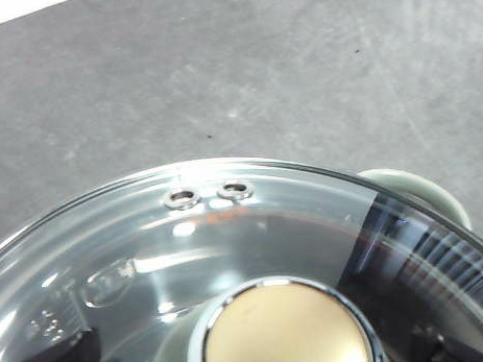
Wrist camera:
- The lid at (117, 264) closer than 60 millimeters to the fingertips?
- no
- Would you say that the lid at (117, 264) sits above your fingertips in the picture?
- yes
